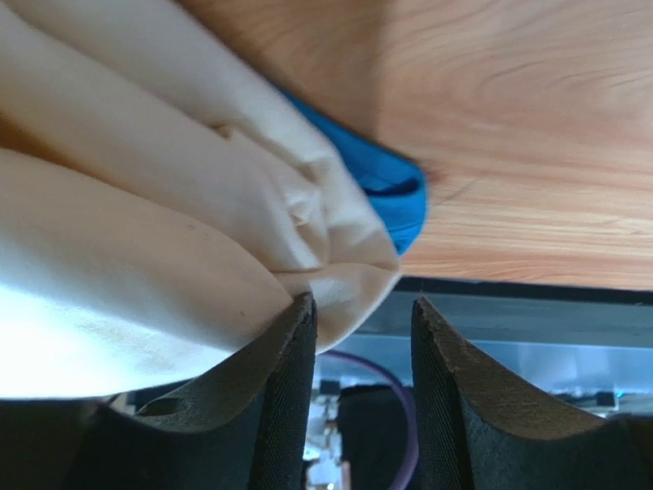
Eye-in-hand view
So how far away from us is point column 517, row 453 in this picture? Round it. From the viewpoint of this photo, point column 517, row 453 is 2 inches away.
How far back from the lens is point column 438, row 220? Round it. The range from the camera to point column 438, row 220 is 8 inches.
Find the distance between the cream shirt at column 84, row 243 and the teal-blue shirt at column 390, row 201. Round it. Taking depth into account, the cream shirt at column 84, row 243 and the teal-blue shirt at column 390, row 201 are 4 inches apart.
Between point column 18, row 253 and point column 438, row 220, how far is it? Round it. The distance from point column 438, row 220 to point column 18, row 253 is 6 inches.
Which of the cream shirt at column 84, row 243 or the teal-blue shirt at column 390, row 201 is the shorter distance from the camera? Between the cream shirt at column 84, row 243 and the teal-blue shirt at column 390, row 201, the one more in the foreground is the cream shirt.
